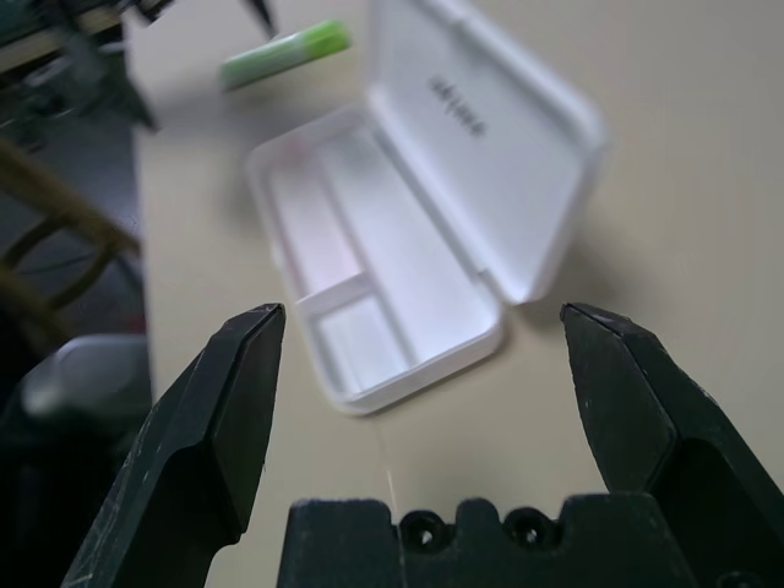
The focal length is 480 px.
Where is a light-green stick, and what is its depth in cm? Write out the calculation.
Position in the image: (284, 55)
Opposite edges: (219, 77), (347, 31)
Size in the image = sqrt((347 - 219)**2 + (77 - 31)**2) = 136 px
Real size ~ 11.3 cm
Distance = focal length * real size / size in the image = 480 * 11.3 / 136 = 39.9 cm
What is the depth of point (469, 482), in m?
0.186
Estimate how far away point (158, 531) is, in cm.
6.8
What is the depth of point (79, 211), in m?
1.041
